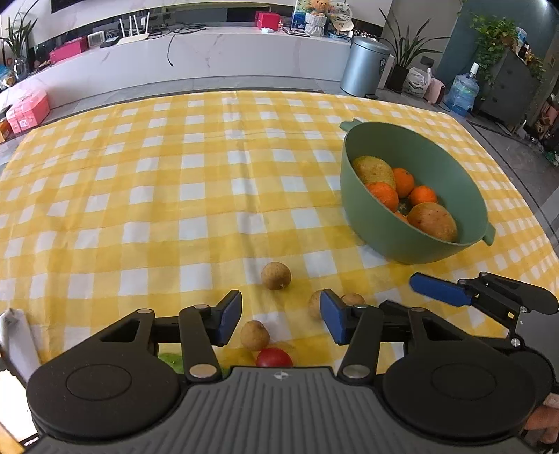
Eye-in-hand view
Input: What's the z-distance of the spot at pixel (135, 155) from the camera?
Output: Around 31.3 cm.
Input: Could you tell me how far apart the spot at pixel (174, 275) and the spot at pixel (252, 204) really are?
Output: Estimated: 11.8 cm.
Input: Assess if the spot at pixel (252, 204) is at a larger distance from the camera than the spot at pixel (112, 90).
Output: Nope.
